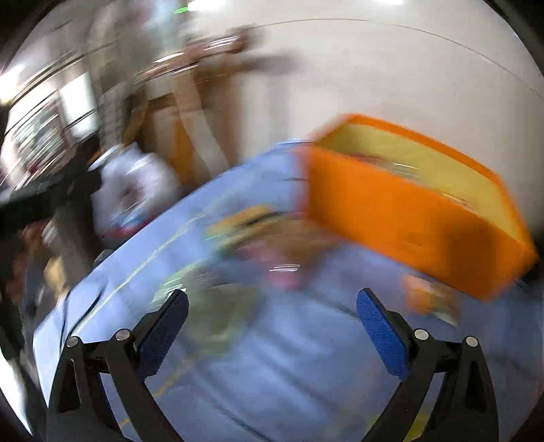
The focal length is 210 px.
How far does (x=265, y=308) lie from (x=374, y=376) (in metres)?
0.139

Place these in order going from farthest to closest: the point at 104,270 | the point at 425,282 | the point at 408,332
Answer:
the point at 104,270
the point at 425,282
the point at 408,332

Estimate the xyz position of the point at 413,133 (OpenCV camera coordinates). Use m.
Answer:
(0.253, -0.174, 0.286)

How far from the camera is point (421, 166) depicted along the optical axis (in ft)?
1.017

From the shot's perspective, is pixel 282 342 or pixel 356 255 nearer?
pixel 282 342

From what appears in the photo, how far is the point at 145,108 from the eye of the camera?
2.988 ft

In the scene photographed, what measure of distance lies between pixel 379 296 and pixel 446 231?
106 millimetres

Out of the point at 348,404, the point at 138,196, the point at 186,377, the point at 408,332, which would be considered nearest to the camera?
the point at 408,332

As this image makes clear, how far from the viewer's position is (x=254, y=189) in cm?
36.0

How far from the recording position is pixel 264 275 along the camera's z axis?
0.798 feet

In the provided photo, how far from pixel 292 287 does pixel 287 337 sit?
0.189 feet

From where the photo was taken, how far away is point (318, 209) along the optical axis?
0.864 ft

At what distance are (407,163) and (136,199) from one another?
2.303ft

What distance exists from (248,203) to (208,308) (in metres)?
0.179

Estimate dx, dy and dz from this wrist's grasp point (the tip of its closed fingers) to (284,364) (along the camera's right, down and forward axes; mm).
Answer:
(10, 92, 43)

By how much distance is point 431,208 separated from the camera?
16.2 centimetres

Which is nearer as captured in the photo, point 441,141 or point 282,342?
point 282,342

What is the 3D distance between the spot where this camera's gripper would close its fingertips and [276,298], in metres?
0.101

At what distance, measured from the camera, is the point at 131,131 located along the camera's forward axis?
0.933m

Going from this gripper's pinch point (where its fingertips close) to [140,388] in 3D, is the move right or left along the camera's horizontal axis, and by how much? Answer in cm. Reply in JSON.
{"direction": "left", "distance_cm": 3.9}

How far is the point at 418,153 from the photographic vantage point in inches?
11.85

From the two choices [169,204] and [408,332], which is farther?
[169,204]

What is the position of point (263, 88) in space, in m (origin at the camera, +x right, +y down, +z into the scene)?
(-0.025, -0.396, 0.490)

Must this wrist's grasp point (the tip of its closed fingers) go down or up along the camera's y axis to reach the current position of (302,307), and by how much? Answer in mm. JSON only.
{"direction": "down", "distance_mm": 46}

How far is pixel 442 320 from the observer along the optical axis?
0.576ft

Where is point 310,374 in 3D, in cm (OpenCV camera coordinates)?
(3.6, 13.6, 16.3)

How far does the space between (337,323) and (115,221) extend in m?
0.641
